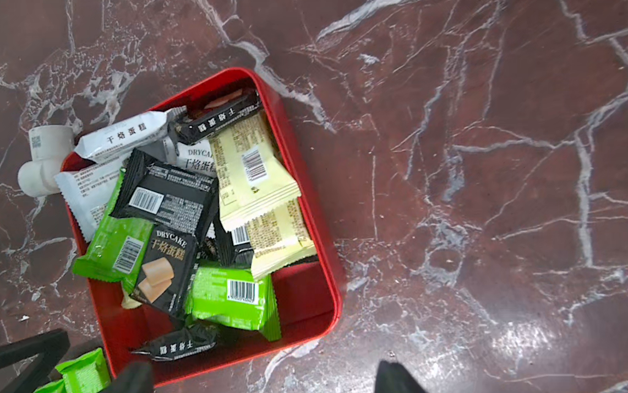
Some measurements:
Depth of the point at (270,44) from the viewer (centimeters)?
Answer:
30.9 centimeters.
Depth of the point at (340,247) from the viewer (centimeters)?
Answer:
30.6 centimeters.
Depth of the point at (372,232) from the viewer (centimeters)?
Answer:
30.1 centimeters.
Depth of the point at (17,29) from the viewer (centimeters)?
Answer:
35.1 centimeters.
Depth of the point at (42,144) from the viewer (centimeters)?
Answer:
30.7 centimeters.
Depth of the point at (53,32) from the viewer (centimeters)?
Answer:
34.3 centimeters.
